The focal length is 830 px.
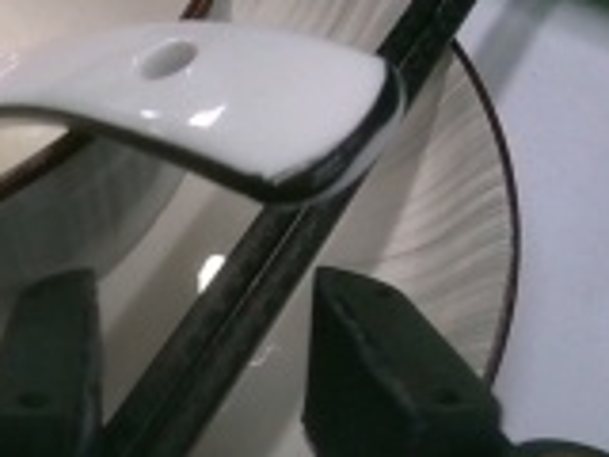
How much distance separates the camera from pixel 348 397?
0.287ft

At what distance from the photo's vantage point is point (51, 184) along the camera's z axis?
0.279ft

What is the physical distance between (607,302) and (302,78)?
11.5cm

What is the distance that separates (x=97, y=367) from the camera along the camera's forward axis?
0.079 m

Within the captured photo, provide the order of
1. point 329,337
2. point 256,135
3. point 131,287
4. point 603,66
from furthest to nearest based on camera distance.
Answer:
point 603,66, point 131,287, point 329,337, point 256,135

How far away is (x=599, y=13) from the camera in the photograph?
216 millimetres

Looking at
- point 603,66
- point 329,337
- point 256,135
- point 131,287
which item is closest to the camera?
point 256,135

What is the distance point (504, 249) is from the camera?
13.4 cm

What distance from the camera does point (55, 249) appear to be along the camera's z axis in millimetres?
85

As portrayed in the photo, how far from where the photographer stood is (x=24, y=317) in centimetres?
8.1

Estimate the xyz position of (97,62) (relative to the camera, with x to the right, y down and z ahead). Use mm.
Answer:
(-21, -17, 83)

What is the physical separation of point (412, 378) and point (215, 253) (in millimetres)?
86

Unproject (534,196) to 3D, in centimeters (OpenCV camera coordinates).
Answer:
(4.5, -0.6, 18.2)

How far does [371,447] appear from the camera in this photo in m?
0.082

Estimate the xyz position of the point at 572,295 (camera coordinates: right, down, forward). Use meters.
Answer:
(0.049, 0.013, 0.169)

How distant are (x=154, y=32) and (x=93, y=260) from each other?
26mm

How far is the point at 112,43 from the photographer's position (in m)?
0.084

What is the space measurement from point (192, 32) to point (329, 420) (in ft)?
0.144

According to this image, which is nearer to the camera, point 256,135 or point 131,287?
point 256,135

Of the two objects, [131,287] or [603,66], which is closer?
[131,287]

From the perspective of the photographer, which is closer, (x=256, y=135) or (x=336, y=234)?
(x=256, y=135)

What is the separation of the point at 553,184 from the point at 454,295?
5.7 centimetres
